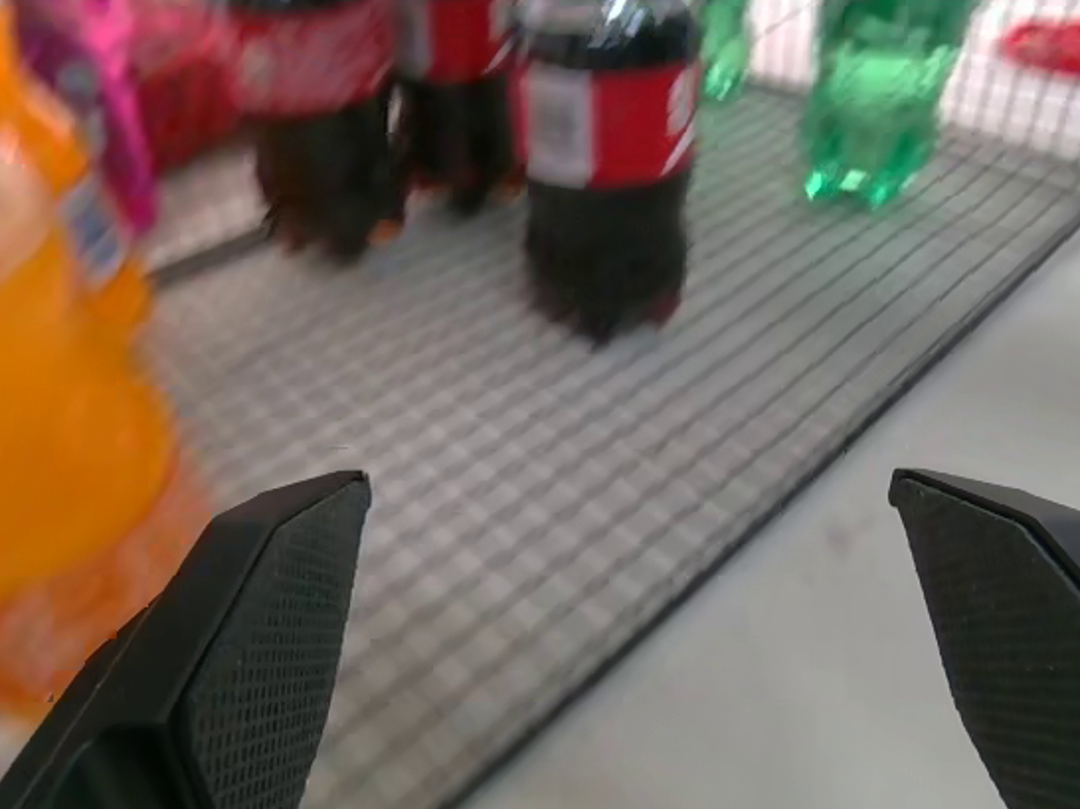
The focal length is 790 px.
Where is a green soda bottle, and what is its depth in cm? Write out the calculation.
Pixel: (900, 0)
Opposite edges: (817, 55), (946, 79)
Span in the image = sqrt((946 - 817)^2 + (79 - 55)^2) = 131 px
True span ≈ 5.2 cm
Distance from the camera = focal length * true span / span in the image = 790 * 5.2 / 131 = 31.4 cm
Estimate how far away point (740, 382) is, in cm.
26.2
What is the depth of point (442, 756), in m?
0.175
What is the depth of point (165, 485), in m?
0.158
